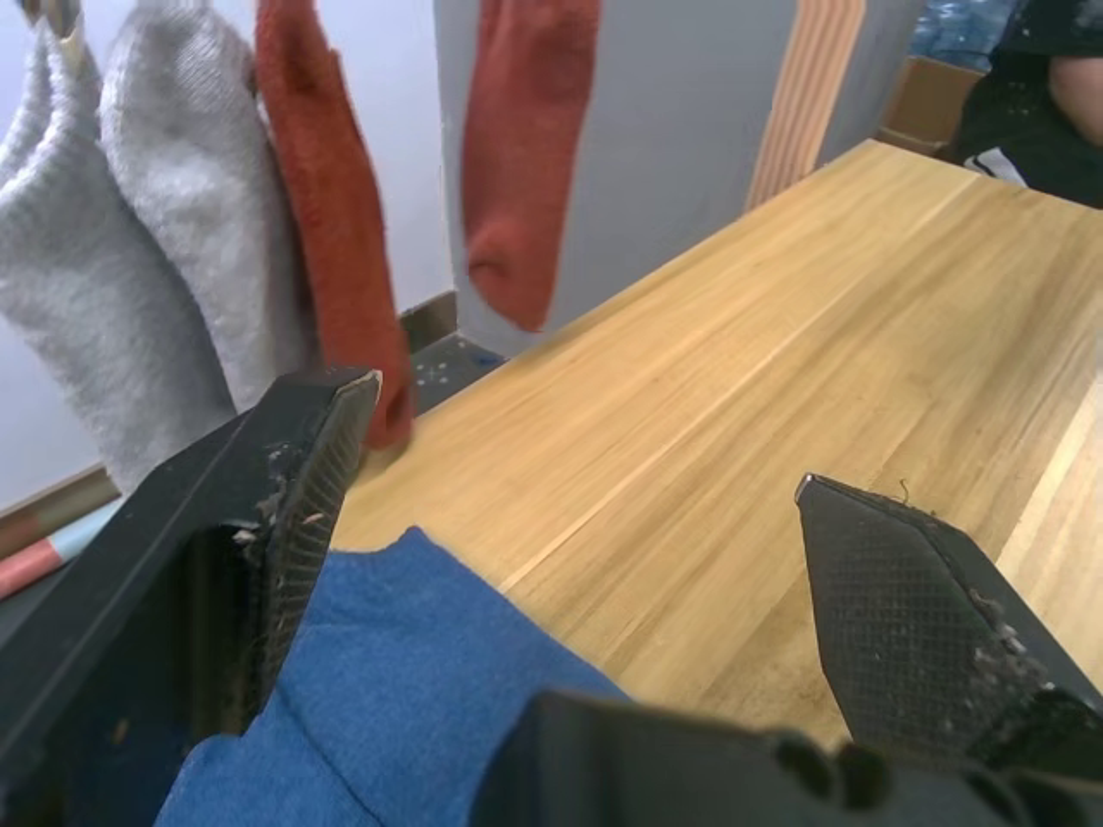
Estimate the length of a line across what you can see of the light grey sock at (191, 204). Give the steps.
Physical size ≈ 4.2 cm
Opposite edges: (141, 217), (281, 182)
Apparent size = √((281 − 141)² + (217 − 182)²) = 144 px
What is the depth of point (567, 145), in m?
0.286
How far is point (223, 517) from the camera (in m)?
0.062
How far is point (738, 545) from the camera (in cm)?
26.1
